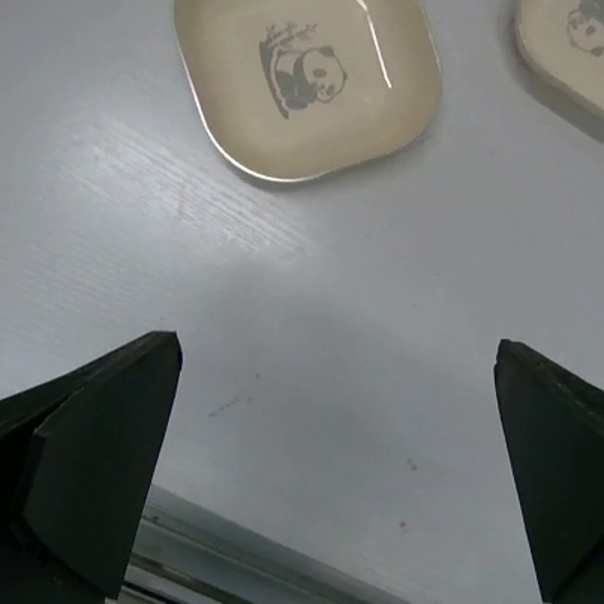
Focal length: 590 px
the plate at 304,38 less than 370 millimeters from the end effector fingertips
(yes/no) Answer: yes
